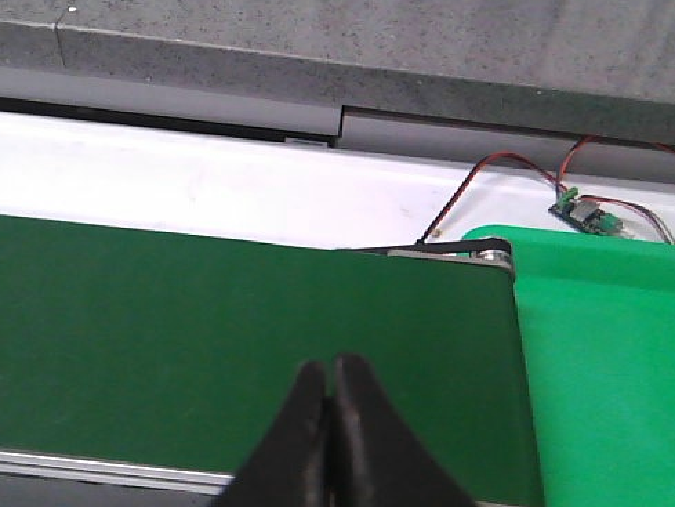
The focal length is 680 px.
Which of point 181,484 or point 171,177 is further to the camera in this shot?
point 171,177

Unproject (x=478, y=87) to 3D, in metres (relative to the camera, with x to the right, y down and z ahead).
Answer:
(0.109, -0.128, 0.524)

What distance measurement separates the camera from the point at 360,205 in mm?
547

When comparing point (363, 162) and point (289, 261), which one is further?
point (363, 162)

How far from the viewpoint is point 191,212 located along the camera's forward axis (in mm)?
522

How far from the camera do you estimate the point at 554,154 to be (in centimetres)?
58.4

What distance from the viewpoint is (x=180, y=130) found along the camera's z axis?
595mm

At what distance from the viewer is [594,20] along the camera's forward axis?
606 mm

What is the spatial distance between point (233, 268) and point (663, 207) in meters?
0.382

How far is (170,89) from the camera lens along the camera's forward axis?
55.9 centimetres

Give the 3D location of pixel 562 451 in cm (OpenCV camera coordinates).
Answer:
(13.2, 11.5, 40.8)

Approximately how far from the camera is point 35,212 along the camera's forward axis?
50.8 centimetres

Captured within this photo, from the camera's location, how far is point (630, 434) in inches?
16.51

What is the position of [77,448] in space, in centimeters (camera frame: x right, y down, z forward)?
(-12.0, 9.0, 31.8)

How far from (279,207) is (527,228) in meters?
0.189

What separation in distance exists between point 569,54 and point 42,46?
0.422 meters

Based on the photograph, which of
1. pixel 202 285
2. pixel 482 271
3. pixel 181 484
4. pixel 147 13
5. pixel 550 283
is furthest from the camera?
pixel 147 13

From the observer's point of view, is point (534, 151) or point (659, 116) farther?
point (534, 151)

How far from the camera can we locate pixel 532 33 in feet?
1.893

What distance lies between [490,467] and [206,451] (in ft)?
0.442

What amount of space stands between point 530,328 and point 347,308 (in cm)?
15.4

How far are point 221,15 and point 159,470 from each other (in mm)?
375

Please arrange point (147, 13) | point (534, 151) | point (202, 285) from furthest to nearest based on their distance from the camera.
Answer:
1. point (534, 151)
2. point (147, 13)
3. point (202, 285)
